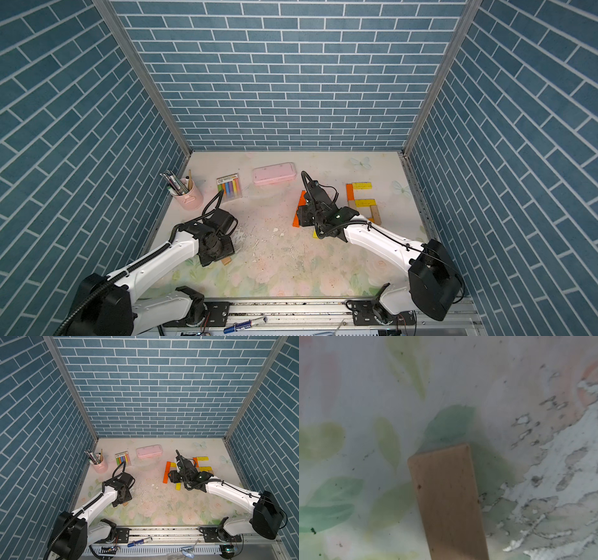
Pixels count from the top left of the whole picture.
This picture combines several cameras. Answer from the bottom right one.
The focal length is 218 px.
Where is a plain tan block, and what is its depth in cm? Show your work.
Location: (452, 534)
Edge pixels: (426, 540), (483, 529)
Size in the image = sqrt((483 - 426)**2 + (540 - 529)**2) = 58 px
Actual size ~ 2.8 cm
Depth = focal length * actual size / size in the image = 218 * 2.8 / 58 = 10.5 cm
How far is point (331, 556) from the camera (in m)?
0.13
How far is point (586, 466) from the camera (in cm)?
10.8
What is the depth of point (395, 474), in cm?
11.5
